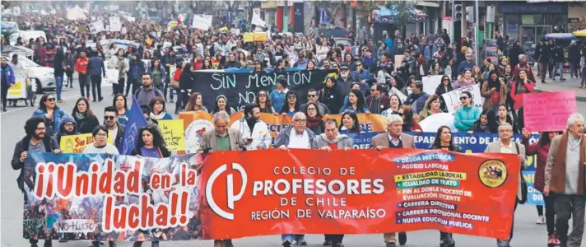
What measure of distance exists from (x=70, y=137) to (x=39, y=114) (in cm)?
147

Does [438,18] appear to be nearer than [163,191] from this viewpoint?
No

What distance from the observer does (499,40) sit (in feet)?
135

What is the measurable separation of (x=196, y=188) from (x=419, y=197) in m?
2.03

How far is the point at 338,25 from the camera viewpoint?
75.5 m

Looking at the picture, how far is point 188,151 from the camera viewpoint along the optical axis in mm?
16891

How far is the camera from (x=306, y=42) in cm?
4328

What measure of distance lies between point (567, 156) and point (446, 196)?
115cm

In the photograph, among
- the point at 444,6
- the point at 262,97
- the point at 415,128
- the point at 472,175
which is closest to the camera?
the point at 472,175

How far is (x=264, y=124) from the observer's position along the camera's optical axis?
47.1ft

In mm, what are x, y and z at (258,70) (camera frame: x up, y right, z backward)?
(981, -631, -22906)

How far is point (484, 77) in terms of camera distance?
2494 centimetres

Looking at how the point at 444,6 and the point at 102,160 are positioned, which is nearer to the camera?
the point at 102,160

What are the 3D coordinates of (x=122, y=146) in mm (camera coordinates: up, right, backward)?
(-238, -1730, -12555)

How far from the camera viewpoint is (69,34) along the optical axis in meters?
72.3

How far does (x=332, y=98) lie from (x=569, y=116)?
8.05m

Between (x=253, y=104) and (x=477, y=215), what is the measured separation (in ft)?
14.1

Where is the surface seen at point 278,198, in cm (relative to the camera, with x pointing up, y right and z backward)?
(-68, -13, -1136)

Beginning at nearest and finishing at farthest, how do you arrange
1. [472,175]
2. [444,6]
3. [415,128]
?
[472,175] → [415,128] → [444,6]

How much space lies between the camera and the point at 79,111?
14.6 metres

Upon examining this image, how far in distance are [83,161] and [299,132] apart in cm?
224

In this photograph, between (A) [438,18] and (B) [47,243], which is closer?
(B) [47,243]

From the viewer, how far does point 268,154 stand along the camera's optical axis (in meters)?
11.4
